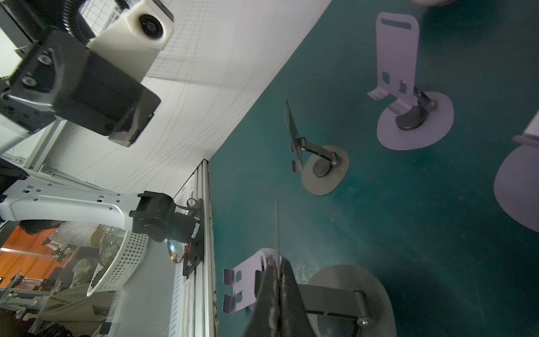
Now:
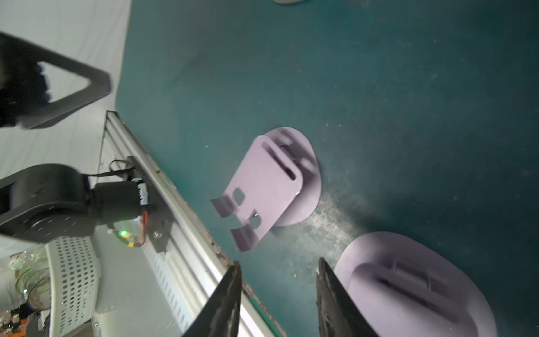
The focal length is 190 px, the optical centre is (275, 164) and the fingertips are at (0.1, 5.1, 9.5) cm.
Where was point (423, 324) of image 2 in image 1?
out of view
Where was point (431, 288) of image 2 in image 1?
out of view
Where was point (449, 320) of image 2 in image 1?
out of view
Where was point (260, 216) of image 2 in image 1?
[242, 296]
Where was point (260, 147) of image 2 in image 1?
[259, 257]
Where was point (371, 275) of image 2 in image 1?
out of view
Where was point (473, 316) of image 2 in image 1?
out of view
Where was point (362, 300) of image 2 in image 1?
out of view
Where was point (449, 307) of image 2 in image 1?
out of view
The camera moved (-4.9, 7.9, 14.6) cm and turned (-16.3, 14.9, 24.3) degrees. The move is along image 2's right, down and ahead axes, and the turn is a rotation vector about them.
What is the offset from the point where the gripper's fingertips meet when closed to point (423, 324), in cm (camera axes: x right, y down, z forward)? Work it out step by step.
In image 1: out of view, so can't triangulate
Depth by eye: about 10.0 cm
Right of the camera: about 7.8 cm
Down from the camera: about 7.9 cm
Offset = (right, down, depth) - fingertips = (7.8, 7.9, 10.0) - (0.1, 5.1, 9.5) = (7.7, 2.8, 0.5) cm
Would the fingertips close on that exact spot? no
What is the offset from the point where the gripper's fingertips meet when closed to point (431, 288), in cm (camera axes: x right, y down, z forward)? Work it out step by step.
In image 1: out of view, so can't triangulate
Depth by eye: about 10.6 cm
Right of the camera: about 8.7 cm
Down from the camera: about 6.5 cm
Offset = (right, down, depth) - fingertips = (8.7, 6.5, 10.6) - (0.1, 5.1, 9.5) = (8.6, 1.4, 1.1) cm
Would the fingertips close on that exact spot? no
